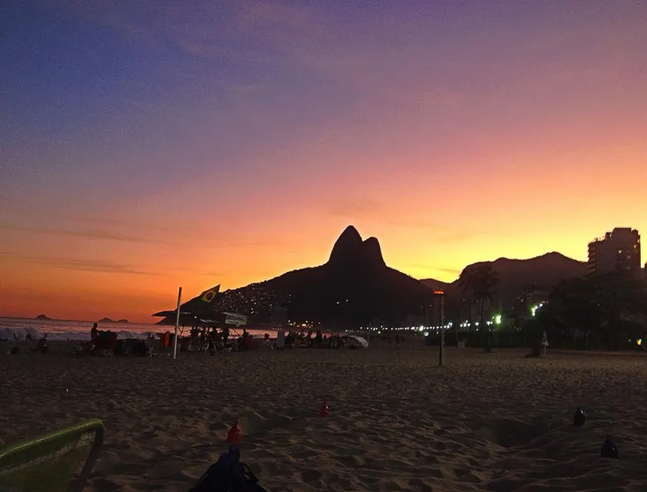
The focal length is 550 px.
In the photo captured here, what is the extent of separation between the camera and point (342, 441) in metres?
6.51

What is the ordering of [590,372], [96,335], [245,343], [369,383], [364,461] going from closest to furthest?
1. [364,461]
2. [369,383]
3. [590,372]
4. [96,335]
5. [245,343]

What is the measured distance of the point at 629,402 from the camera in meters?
10.2

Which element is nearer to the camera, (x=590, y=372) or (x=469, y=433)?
(x=469, y=433)

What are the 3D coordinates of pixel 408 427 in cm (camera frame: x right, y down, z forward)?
(116, 247, 746)

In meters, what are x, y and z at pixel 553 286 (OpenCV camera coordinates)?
(23.17, 4.10, 55.25)

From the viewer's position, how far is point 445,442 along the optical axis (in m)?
6.69

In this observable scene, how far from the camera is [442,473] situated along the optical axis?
539 centimetres

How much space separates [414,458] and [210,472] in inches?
120

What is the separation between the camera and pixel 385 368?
19219 mm

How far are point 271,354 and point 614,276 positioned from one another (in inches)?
1434

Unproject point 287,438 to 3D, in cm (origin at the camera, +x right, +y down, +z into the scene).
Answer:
(-43, 233, 662)

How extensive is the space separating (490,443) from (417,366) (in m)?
13.4

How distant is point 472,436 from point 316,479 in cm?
299

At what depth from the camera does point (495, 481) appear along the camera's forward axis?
5258mm

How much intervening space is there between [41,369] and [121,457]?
11150 mm

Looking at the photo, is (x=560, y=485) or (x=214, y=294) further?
(x=214, y=294)

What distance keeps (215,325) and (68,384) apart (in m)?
18.6

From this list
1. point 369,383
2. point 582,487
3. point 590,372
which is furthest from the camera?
point 590,372

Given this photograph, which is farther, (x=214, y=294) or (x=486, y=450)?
(x=214, y=294)

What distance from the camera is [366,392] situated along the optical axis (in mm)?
11438

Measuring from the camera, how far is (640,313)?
163 ft

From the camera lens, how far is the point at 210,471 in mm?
3537
